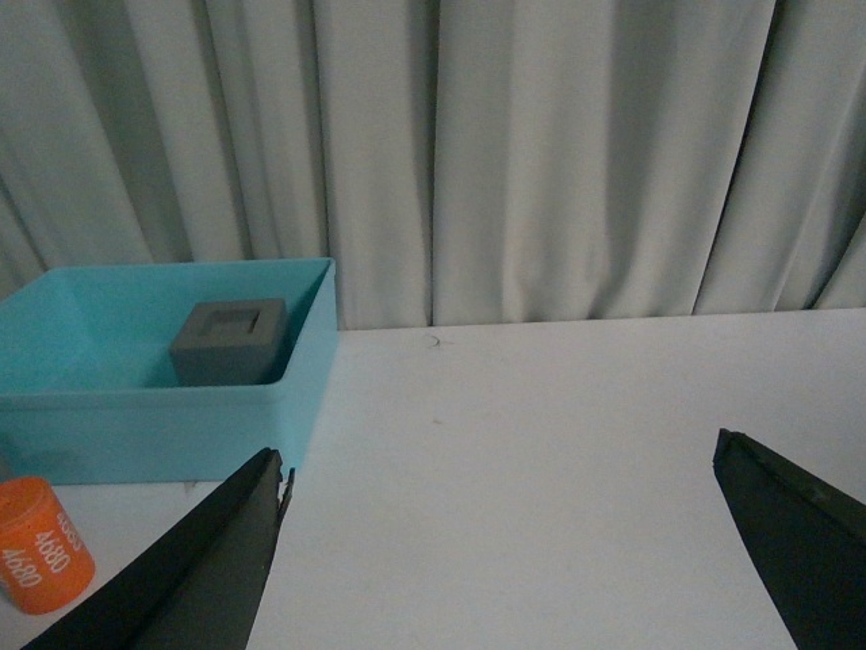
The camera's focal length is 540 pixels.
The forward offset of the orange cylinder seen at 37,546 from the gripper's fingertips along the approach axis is 14.4 cm.
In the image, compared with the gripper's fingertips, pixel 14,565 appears lower.
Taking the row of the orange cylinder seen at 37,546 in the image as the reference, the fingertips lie above it.
